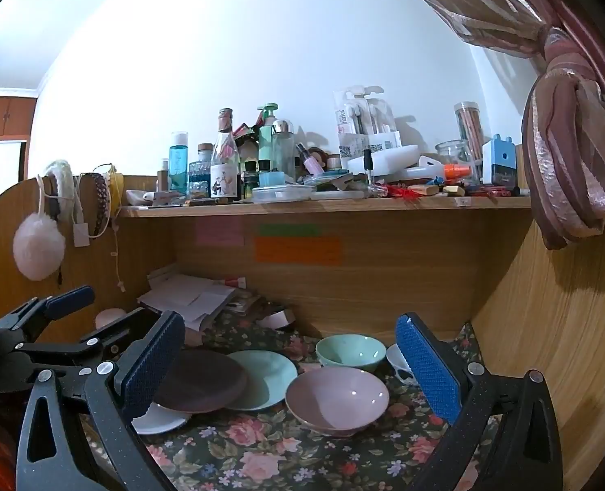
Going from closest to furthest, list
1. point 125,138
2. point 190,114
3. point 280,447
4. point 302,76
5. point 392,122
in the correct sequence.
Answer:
point 280,447, point 392,122, point 302,76, point 190,114, point 125,138

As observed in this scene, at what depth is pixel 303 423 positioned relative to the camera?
27.7 cm

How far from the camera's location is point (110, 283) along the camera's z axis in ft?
1.422

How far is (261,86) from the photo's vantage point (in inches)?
20.99

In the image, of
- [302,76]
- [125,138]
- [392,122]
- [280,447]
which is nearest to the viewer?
[280,447]

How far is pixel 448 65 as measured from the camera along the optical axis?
1.321 feet

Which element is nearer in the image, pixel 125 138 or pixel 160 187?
pixel 160 187

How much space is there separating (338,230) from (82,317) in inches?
23.10

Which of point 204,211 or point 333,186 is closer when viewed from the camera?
point 333,186

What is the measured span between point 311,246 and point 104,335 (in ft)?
1.577

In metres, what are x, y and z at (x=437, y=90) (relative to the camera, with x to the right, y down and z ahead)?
(0.309, -0.348, 0.428)

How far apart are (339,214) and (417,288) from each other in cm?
23.9

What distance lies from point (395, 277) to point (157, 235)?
597 millimetres

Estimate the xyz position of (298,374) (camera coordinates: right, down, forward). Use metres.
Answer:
(-0.006, 0.260, 0.462)

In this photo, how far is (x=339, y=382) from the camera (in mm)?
393

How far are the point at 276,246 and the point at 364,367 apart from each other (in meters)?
0.328

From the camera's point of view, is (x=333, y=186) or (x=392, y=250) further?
(x=392, y=250)

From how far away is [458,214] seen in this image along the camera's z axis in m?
0.455

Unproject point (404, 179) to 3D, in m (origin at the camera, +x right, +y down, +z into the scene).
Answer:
(0.150, -0.096, 0.339)

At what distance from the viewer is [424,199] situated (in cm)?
28.0

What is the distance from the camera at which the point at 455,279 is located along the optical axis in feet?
1.575

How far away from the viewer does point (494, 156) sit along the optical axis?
0.933 ft

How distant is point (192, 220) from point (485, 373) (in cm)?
68.6
